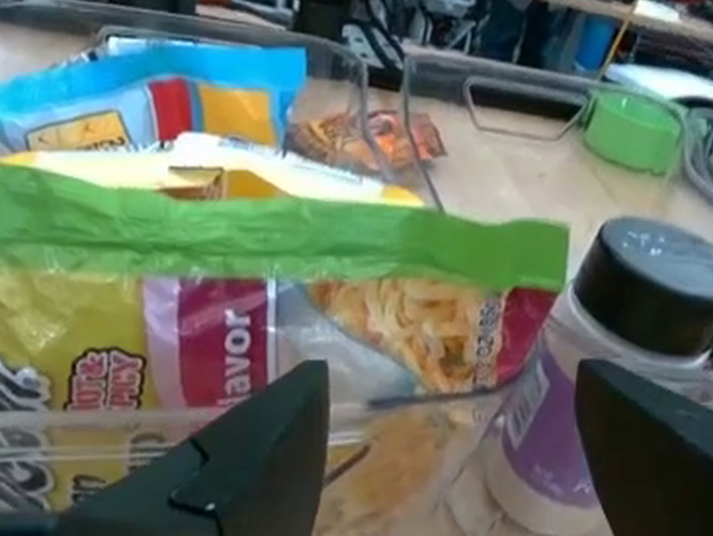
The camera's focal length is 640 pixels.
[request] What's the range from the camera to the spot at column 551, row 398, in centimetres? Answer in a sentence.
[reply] Seen from the camera, the spot at column 551, row 398 lies at a depth of 20.3 centimetres.
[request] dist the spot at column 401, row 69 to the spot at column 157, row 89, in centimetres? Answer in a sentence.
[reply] The distance from the spot at column 401, row 69 to the spot at column 157, row 89 is 41.4 centimetres.
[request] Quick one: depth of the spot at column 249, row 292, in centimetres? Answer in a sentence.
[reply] From the lens, the spot at column 249, row 292 is about 11.3 centimetres away.
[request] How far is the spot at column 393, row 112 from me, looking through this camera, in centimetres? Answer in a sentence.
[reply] The distance from the camera to the spot at column 393, row 112 is 55.6 centimetres.
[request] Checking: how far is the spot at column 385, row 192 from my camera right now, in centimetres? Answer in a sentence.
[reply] The scene depth at the spot at column 385, row 192 is 19.6 centimetres.
